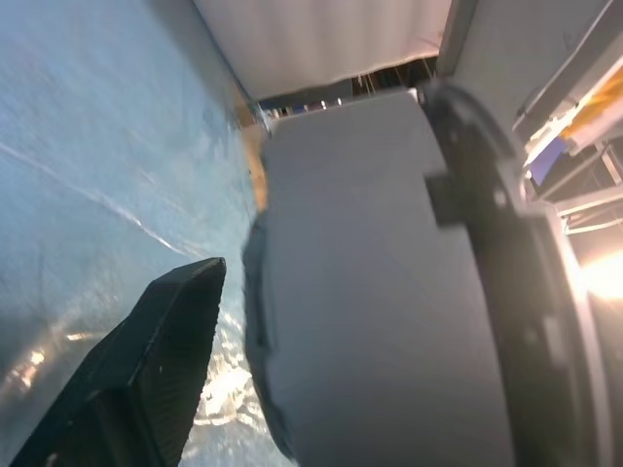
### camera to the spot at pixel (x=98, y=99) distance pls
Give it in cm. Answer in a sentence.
In camera coordinates, the spot at pixel (x=98, y=99) has a depth of 23.5 cm.

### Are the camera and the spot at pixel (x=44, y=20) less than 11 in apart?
Yes.

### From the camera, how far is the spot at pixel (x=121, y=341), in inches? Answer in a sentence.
In camera coordinates, the spot at pixel (x=121, y=341) has a depth of 2.6 in.

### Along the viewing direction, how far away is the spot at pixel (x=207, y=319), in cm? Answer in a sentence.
The spot at pixel (x=207, y=319) has a depth from the camera of 9.1 cm.

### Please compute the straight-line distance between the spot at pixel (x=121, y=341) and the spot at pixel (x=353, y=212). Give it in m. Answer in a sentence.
Measured in 3D, the distance from the spot at pixel (x=121, y=341) to the spot at pixel (x=353, y=212) is 0.046 m.

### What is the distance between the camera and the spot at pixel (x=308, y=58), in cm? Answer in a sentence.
The distance between the lens and the spot at pixel (x=308, y=58) is 77.5 cm.

